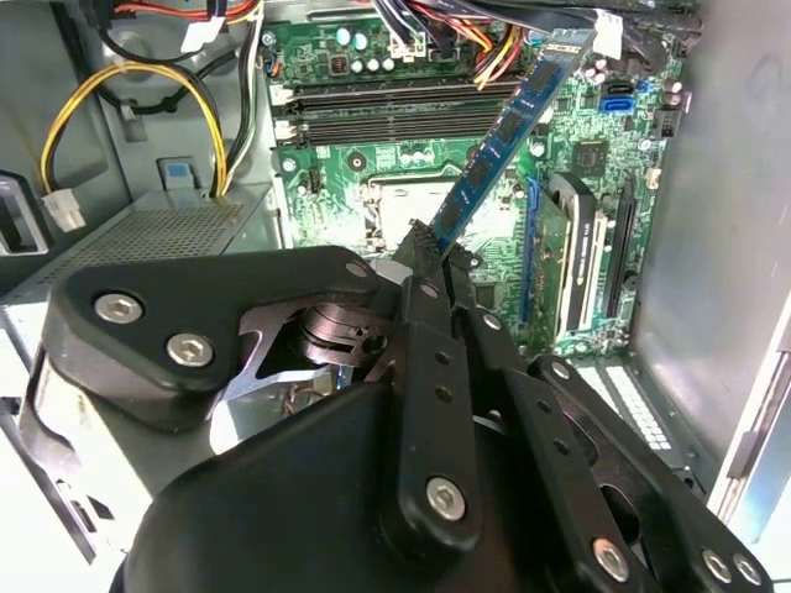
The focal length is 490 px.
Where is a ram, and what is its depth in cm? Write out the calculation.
Pixel: (501, 141)
Edges: (437, 236), (577, 32)
Apparent size = √((577 − 437)² + (236 − 32)²) = 247 px
Real size ≈ 7.5 cm
Depth = focal length × real size / apparent size = 490 × 7.5 / 247 = 14.9 cm
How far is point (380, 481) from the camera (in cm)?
6.9
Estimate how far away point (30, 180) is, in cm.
23.8
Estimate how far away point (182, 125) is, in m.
0.31
